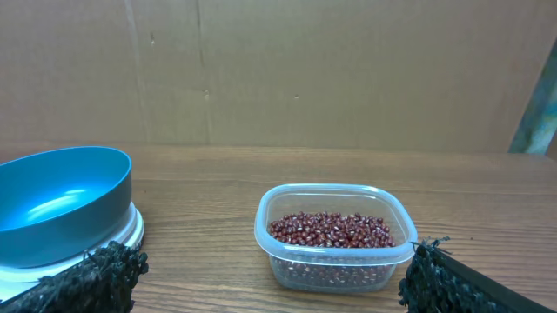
[request] gripper has to go left to reach the teal-blue bowl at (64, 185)?
[reply] yes
[request] Does the TCP fall short of the teal-blue bowl after 33 cm along its heading?
[reply] no
